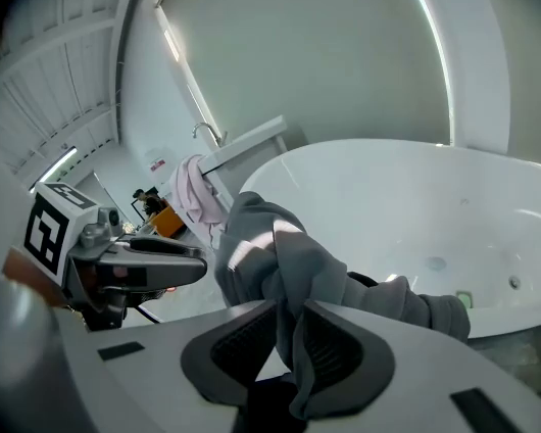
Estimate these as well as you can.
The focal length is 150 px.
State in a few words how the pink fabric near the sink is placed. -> hanging draped over the edge
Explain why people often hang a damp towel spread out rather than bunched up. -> Spreading it out exposes more of the fabric to air, so it dries faster and is less likely to smell musty.
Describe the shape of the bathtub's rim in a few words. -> rounded, like an oval
the depth at the point at [353, 129]? [inches] No need to be exact. -> 27 in
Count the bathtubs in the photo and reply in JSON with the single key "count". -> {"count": 1}
